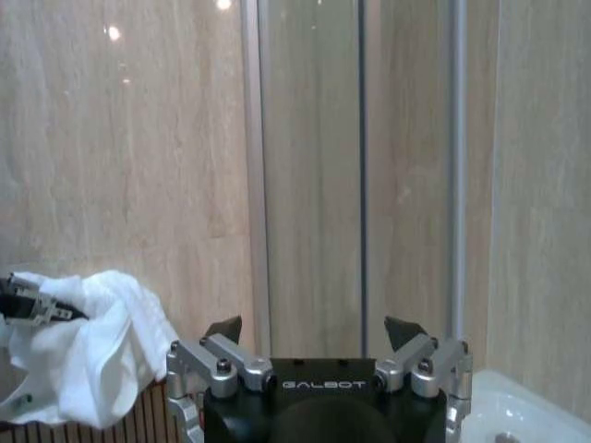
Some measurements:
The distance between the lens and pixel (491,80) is 1008 mm.
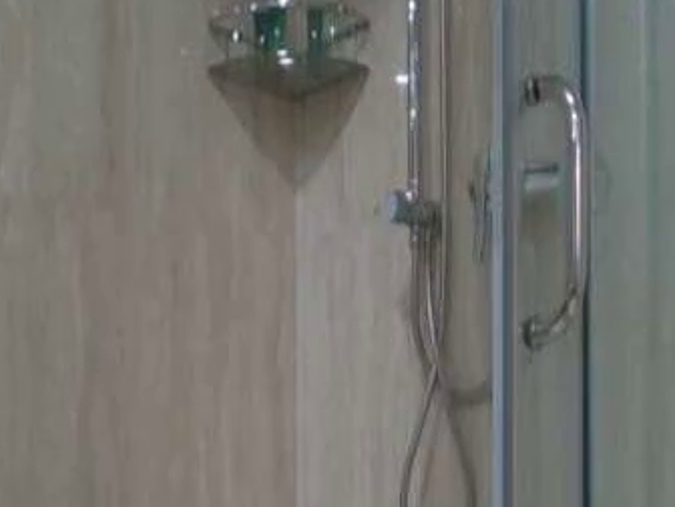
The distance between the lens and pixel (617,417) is 877 mm.
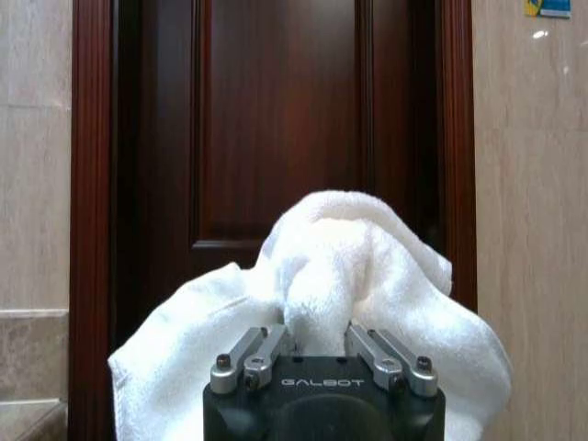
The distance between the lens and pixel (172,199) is 718 mm.
